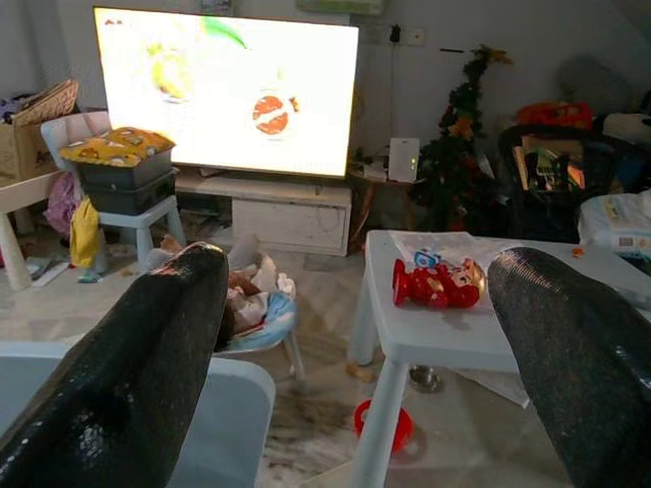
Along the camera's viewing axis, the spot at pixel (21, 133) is 1489 millimeters out.
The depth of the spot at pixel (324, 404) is 1174 millimeters.
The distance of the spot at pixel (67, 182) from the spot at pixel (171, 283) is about 1840 millimeters.
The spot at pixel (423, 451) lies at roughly 1059 millimeters from the camera.
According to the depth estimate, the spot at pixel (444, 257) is 951 millimeters from the camera.
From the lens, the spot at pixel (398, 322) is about 806 millimeters away.
